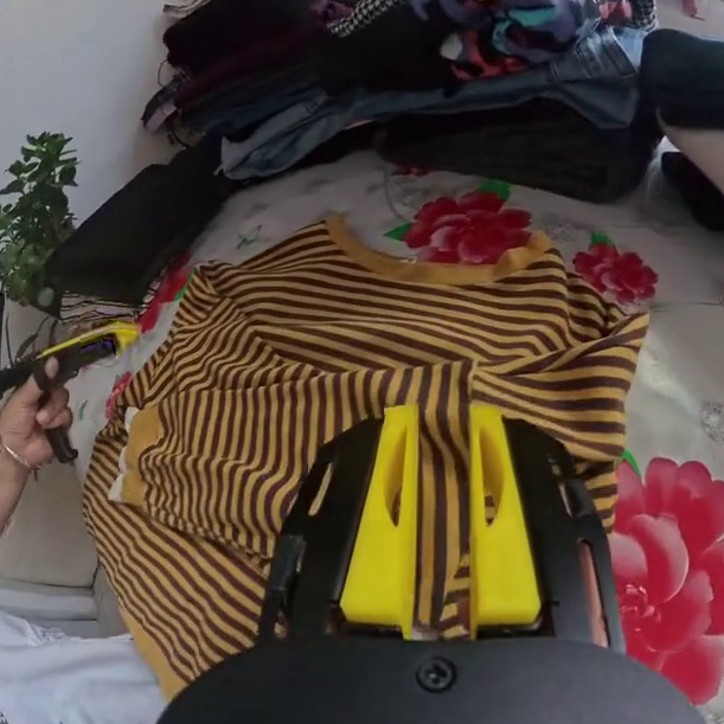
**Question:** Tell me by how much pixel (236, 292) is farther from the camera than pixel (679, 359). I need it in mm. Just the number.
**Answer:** 262

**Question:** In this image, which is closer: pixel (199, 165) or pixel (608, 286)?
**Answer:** pixel (608, 286)

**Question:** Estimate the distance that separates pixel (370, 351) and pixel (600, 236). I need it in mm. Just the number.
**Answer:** 323

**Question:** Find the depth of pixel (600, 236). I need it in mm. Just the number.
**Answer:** 340

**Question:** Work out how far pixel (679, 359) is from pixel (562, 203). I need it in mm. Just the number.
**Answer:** 273

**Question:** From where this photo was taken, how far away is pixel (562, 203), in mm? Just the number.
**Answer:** 390

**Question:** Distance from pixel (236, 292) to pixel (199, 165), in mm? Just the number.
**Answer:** 492

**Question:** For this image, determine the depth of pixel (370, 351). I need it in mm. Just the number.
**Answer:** 350

